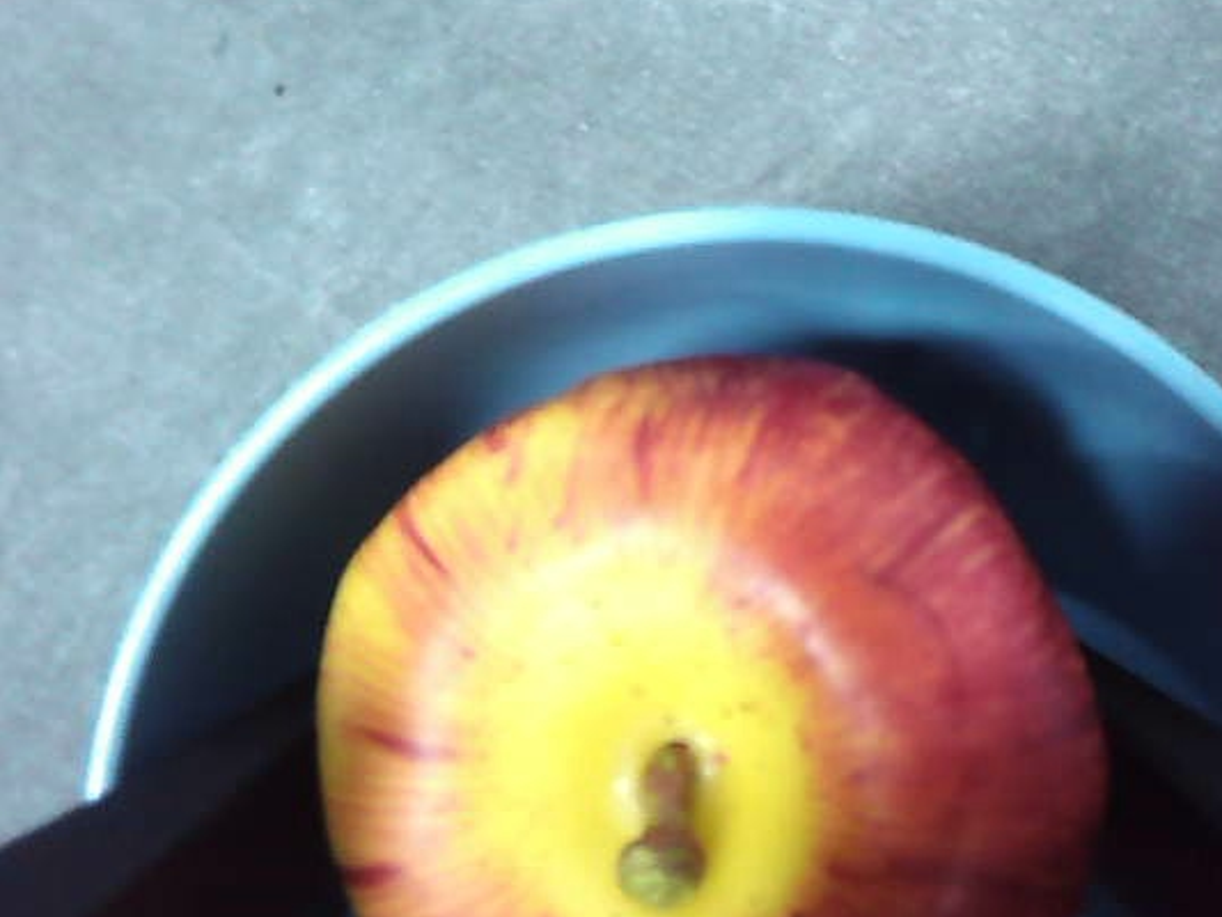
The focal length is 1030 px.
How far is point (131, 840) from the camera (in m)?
0.077
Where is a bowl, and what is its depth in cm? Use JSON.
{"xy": [1191, 555], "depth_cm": 11.4}
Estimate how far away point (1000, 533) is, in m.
0.084
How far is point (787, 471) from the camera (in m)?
0.081
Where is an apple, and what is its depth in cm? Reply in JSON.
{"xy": [702, 670], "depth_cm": 7.7}
